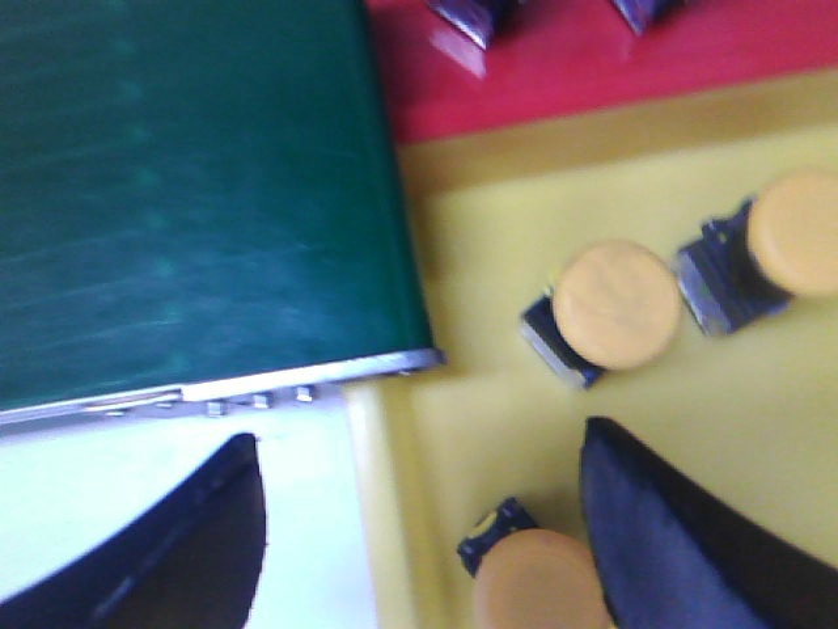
Across and up/down, how far is the yellow button near (x=792, y=222) from where the TCP is pointing? Tell me briefly.
Just 4.5 inches to the right and 0.9 inches up.

Along the tool's pointing axis, how far past the tip is the yellow button near (x=792, y=222)? Tell me briefly.
3.7 inches from the fingertips.

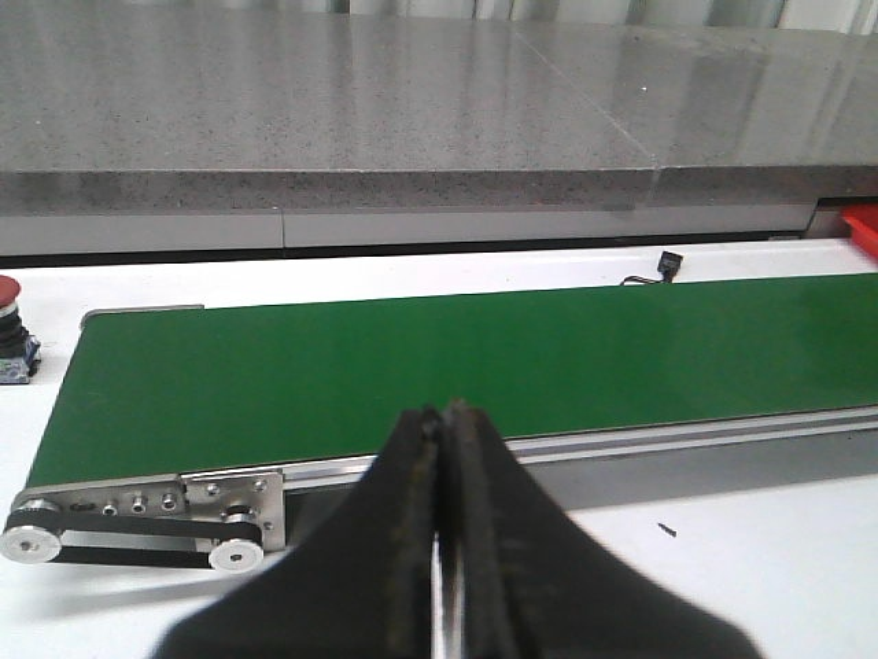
Along the tool's pointing axis, how far past the tip is the green conveyor belt? Tell me briefly.
10.6 inches from the fingertips.

